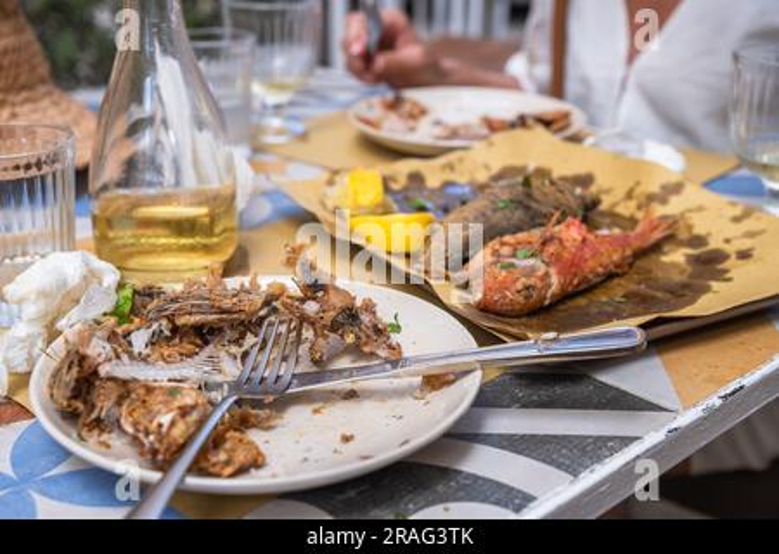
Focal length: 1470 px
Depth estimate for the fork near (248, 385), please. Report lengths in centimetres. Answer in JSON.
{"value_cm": 81}

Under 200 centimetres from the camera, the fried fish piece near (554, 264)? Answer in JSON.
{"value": true}

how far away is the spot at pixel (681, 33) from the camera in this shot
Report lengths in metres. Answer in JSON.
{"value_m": 1.65}

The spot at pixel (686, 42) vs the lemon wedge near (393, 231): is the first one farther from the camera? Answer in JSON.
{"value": true}

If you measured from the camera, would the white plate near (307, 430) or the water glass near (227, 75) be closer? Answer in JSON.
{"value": "white plate"}

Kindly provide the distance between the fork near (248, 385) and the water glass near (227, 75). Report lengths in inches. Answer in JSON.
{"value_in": 22}

